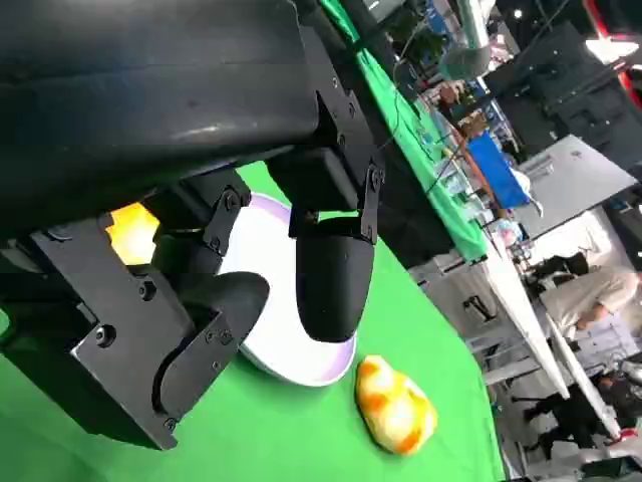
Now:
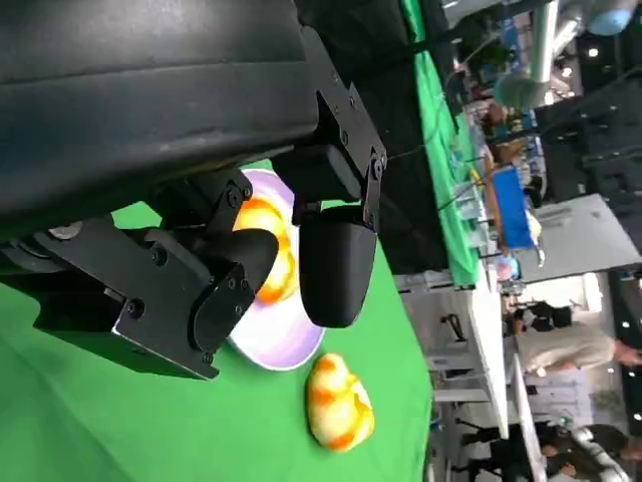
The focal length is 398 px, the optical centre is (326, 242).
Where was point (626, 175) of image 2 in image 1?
[590, 109]
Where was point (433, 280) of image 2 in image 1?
[445, 263]
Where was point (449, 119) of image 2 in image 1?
[408, 107]
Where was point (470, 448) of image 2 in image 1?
[535, 422]
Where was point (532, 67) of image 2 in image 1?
[468, 37]
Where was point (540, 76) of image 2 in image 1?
[478, 42]
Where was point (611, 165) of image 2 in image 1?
[573, 105]
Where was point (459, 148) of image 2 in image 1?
[426, 130]
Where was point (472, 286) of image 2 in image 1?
[484, 257]
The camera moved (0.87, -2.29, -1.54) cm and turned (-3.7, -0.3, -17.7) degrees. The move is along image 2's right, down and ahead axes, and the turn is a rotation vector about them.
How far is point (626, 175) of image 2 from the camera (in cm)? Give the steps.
In image 1: (590, 109)
Lens distortion: small
With the camera's turn undone = (590, 109) rotated by (3.7, 0.3, 17.7) degrees = (630, 169)
Parallax in y = 169 − 175 = -6 px, too small to triangulate
Depth ≈ 205.6 cm
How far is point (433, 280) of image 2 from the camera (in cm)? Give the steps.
In image 1: (445, 263)
Lens distortion: small
With the camera's turn undone = (445, 263) rotated by (3.7, 0.3, 17.7) degrees = (439, 273)
Parallax in y = 273 − 280 = -7 px, too small to triangulate
Depth ≈ 120.5 cm
